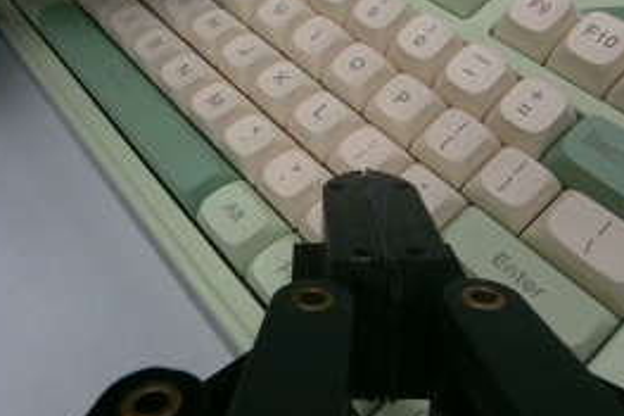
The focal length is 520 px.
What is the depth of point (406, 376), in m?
0.07
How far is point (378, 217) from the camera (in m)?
0.08
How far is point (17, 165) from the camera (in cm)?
19.7
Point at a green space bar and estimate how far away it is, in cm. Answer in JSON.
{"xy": [181, 158], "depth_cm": 15.1}
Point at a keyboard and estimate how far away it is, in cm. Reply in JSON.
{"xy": [601, 136], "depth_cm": 12.4}
